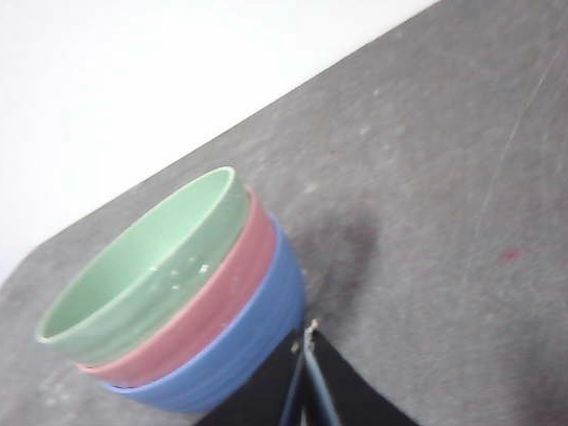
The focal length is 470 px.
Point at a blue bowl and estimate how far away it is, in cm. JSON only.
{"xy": [223, 366], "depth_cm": 24.7}
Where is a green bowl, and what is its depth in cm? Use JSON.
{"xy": [141, 279], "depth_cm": 22.2}
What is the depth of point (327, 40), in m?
0.723
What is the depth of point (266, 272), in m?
0.256
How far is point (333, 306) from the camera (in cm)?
33.1
